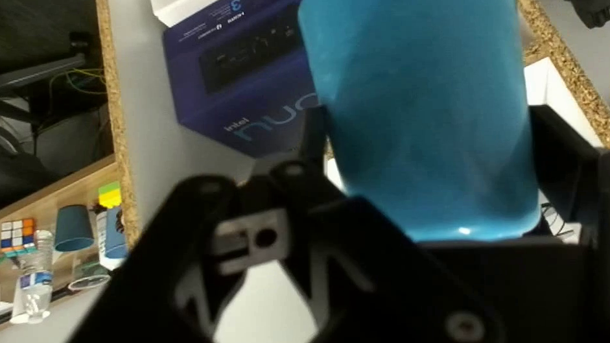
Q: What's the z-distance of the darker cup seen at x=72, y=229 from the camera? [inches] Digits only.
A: 39.6
